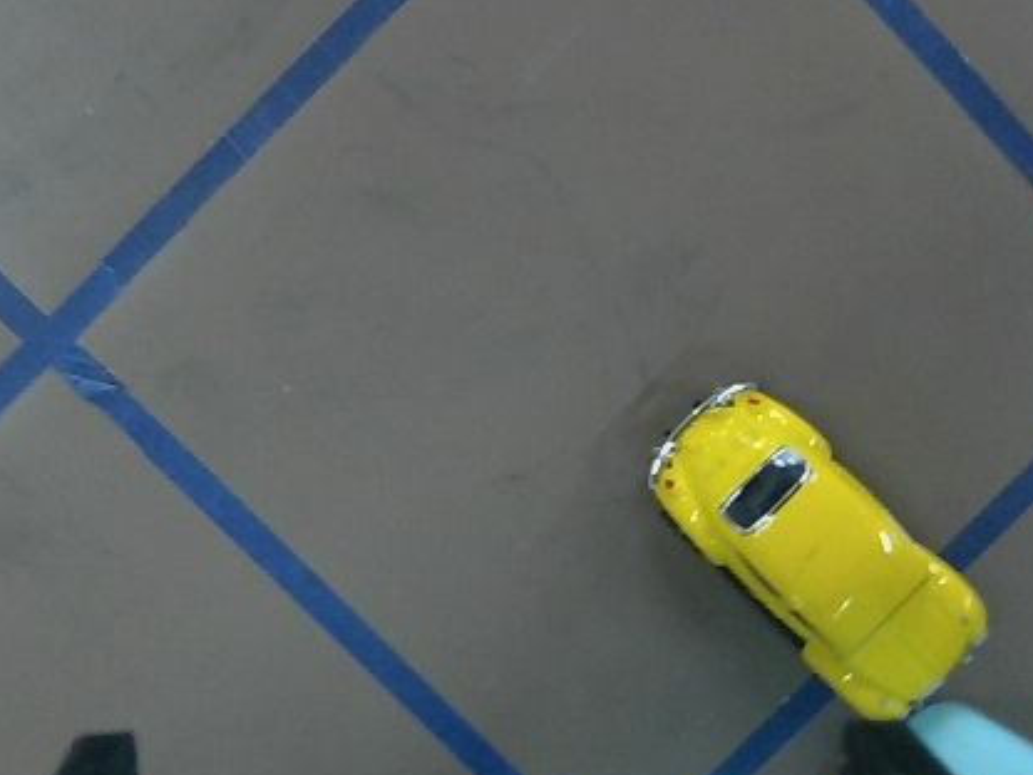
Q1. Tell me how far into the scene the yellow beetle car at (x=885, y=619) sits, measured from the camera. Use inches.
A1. 12.3

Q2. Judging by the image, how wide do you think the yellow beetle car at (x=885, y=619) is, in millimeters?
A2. 43

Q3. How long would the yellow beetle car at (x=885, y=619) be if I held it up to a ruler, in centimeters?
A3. 10.3

